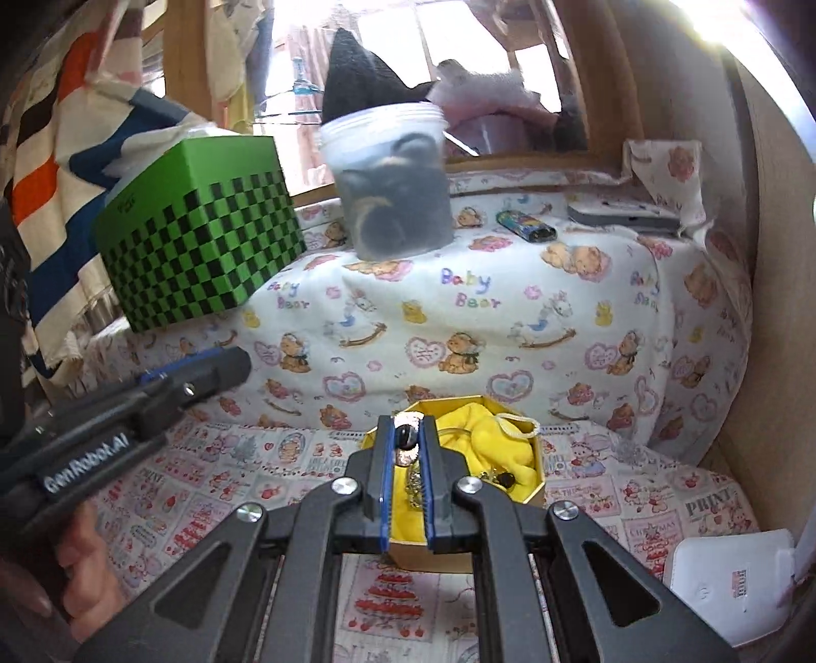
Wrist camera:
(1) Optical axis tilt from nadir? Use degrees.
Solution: 64
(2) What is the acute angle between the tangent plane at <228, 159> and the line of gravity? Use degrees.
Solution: 1
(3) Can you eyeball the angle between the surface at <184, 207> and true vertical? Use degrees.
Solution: 4
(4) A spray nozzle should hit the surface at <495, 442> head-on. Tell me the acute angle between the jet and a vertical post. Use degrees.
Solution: 27
